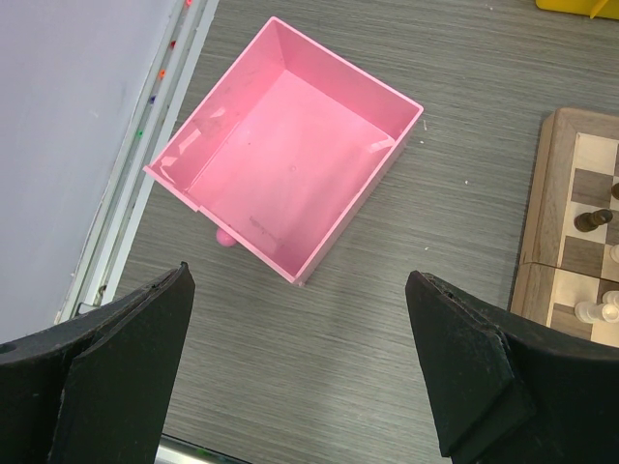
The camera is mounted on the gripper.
Input: Which horizontal way, in image terms, does the board near (566, 268) need to be moved to align with the gripper?
Output: left
Input: Would the gripper fingertips overshoot the dark brown rook near (587, 221) given a forward move of 0.05m?
Output: nope
Input: Is the pink tray near (288, 144) to the left or right of the board near (566, 268) in the image?
Output: left
Input: Across the image, toward the dark brown rook near (587, 221), which way does the pink tray near (288, 144) need to go? Left or right?
Output: right
